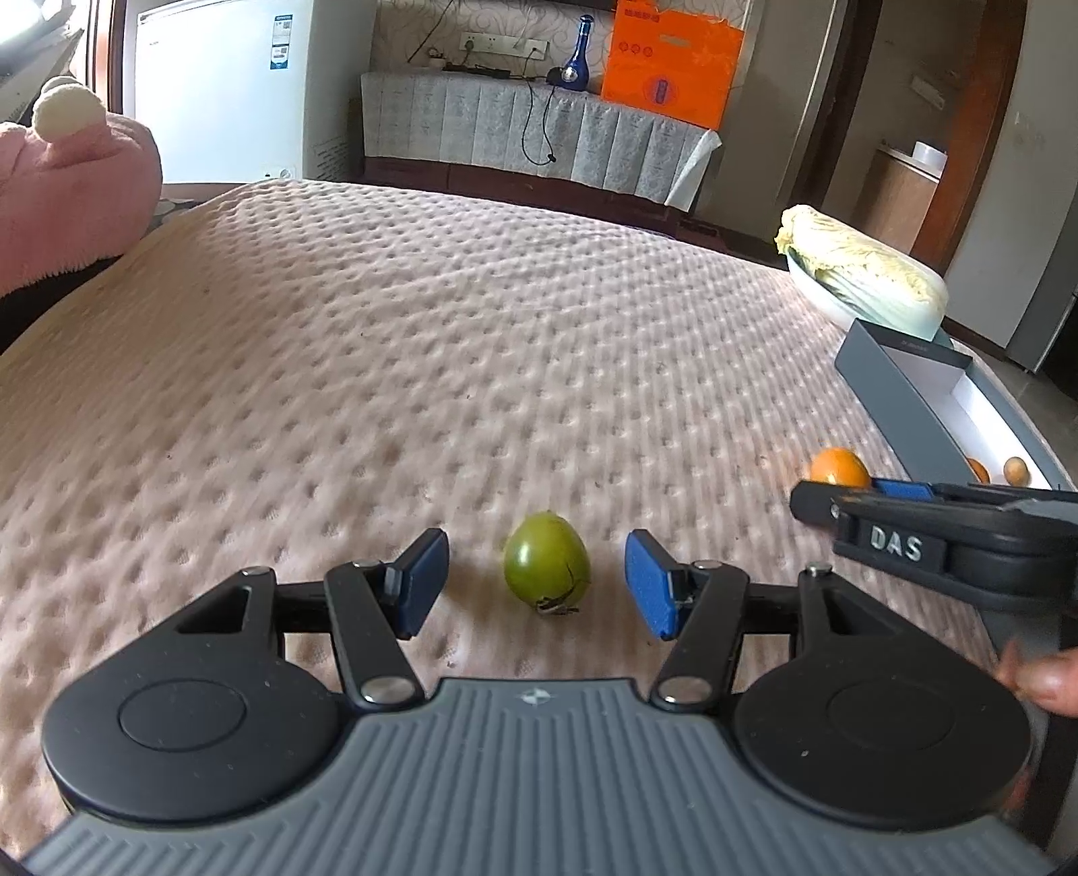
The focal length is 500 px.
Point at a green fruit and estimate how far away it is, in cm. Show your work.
Location: (546, 567)
Endpoints: (511, 535), (585, 593)
Size in the image = sqrt((585 - 511)^2 + (593 - 535)^2) = 94 px
True size ≈ 3.0 cm
Distance from the camera = focal length * true size / size in the image = 500 * 3.0 / 94 = 16.0 cm
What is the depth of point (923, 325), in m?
0.359
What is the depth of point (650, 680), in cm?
14.6
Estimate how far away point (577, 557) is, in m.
0.154
